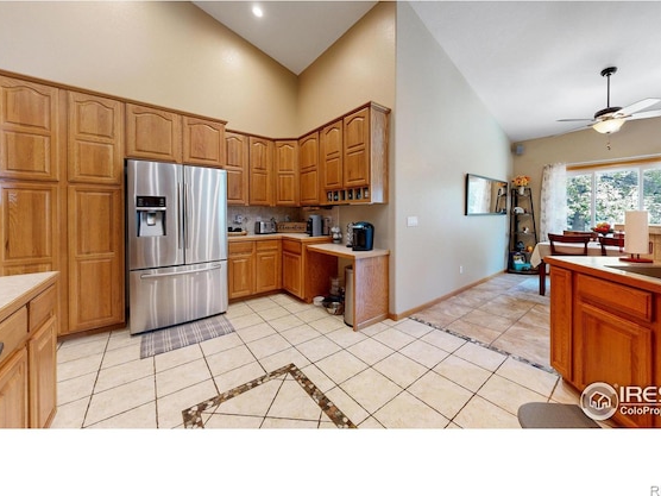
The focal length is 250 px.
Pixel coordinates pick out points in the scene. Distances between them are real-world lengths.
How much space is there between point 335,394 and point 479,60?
4.46m

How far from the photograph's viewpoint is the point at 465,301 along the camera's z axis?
3.56 meters

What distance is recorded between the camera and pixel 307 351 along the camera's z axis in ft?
7.73

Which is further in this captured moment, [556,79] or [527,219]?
[527,219]

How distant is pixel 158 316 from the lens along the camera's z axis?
112 inches

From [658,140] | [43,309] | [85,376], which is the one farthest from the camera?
[658,140]

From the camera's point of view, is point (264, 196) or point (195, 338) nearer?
point (195, 338)

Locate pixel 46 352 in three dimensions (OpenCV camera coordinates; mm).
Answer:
(-1506, 563, 1470)

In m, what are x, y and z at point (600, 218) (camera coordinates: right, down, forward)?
(5.49, -0.59, 4.79)

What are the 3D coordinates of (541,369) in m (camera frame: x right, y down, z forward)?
(1.71, 0.98, 1.93)

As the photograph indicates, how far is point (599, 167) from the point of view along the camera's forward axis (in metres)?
4.69

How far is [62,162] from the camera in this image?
2.58 meters

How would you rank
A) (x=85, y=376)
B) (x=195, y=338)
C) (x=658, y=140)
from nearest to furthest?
(x=85, y=376)
(x=195, y=338)
(x=658, y=140)

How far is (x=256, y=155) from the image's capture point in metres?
4.08

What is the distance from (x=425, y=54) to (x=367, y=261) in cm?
269

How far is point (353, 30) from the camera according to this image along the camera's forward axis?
338 cm

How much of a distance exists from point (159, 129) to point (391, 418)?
141 inches

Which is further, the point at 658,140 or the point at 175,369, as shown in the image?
the point at 658,140

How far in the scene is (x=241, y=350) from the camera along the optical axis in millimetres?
2410

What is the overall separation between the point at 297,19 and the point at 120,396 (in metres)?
4.56

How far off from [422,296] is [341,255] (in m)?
1.29

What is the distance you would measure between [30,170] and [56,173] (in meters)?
0.16

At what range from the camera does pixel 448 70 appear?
351 centimetres
